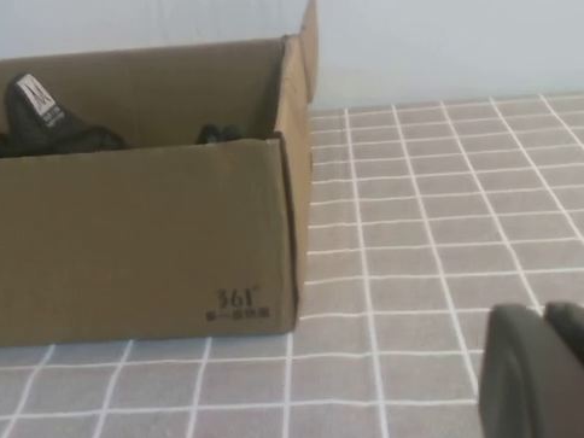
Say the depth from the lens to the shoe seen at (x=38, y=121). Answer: 515 millimetres
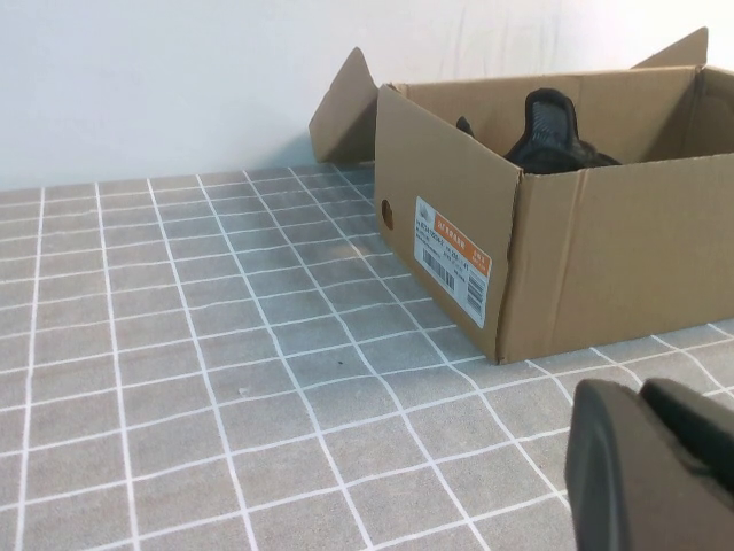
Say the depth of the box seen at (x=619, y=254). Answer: 417 millimetres
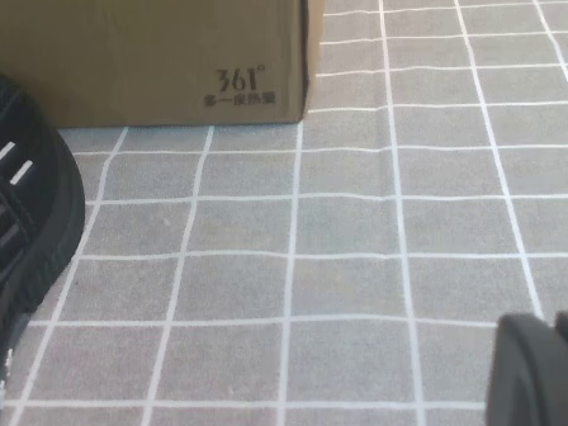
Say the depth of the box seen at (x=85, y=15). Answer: 369 millimetres
